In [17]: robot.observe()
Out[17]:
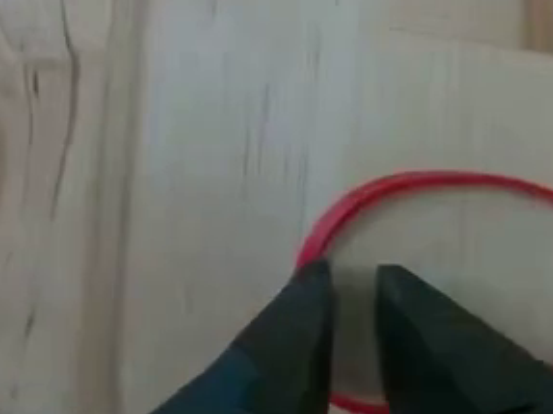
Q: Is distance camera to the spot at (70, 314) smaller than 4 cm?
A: no
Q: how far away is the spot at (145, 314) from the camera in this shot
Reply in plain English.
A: The estimated depth of the spot at (145, 314) from the camera is 9.2 cm.
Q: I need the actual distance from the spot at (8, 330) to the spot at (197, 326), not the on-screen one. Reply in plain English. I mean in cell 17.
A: A straight line from the spot at (8, 330) to the spot at (197, 326) would be 2.7 cm long.
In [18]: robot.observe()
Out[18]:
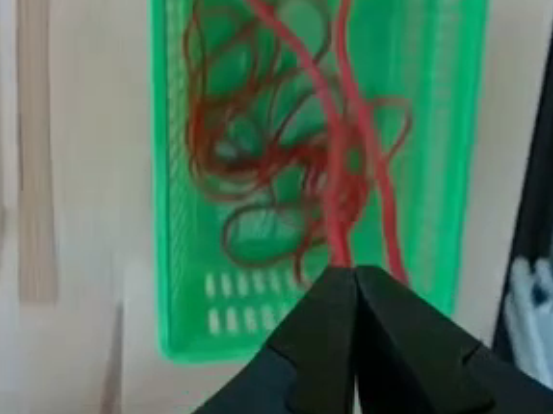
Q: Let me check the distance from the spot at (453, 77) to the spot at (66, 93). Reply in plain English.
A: In the real scene, the spot at (453, 77) and the spot at (66, 93) are separated by 15.0 cm, point to point.
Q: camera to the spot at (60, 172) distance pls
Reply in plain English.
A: The spot at (60, 172) lies at roughly 25.8 cm from the camera.
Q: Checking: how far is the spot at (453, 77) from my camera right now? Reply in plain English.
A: The estimated depth of the spot at (453, 77) from the camera is 22.3 cm.
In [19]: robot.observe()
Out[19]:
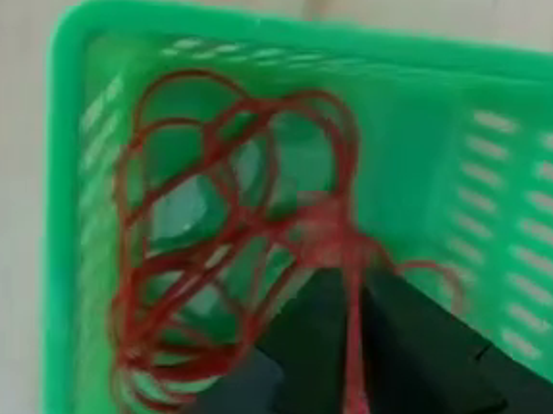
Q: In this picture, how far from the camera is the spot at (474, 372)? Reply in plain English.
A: Along the camera's viewing axis, the spot at (474, 372) is 6.7 cm out.
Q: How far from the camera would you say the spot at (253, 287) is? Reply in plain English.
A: The spot at (253, 287) has a depth from the camera of 16.7 cm.
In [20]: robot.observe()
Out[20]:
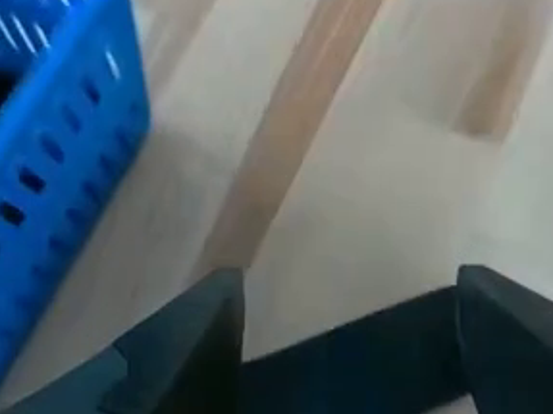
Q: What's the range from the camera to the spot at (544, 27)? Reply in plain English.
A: Relative to the camera, the spot at (544, 27) sits at a depth of 15.6 cm.
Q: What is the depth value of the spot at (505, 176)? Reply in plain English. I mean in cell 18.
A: The spot at (505, 176) lies at roughly 29.0 cm from the camera.
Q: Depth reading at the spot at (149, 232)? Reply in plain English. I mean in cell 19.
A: Seen from the camera, the spot at (149, 232) lies at a depth of 15.7 cm.
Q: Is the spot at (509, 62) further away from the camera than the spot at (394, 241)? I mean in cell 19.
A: no
